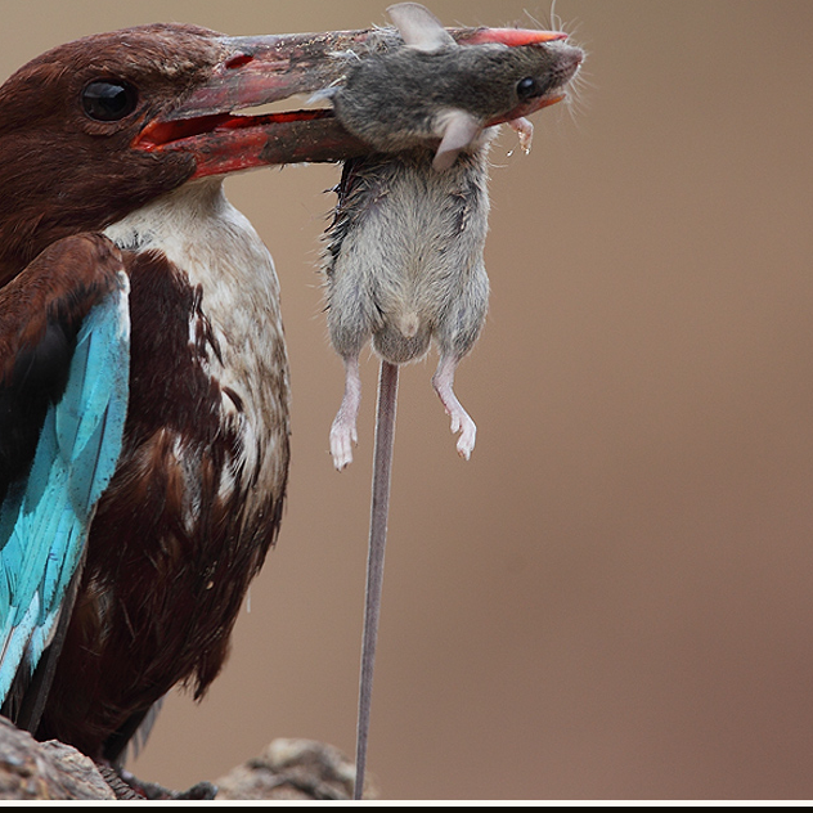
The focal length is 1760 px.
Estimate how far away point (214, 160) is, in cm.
32.4
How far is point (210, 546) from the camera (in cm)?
32.2
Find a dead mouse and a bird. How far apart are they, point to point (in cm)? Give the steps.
Dead mouse: pixel (422, 232), depth ≈ 31.5 cm
Bird: pixel (108, 381), depth ≈ 30.4 cm
Offset across the image ≈ 6.1 cm
Depth offset = 31.5 - 30.4 = 1.1 cm
Total distance = √(offset across the image² + depth offset²) = √(6.1² + 1.1²) = 6.2 cm
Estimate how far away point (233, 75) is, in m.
0.325
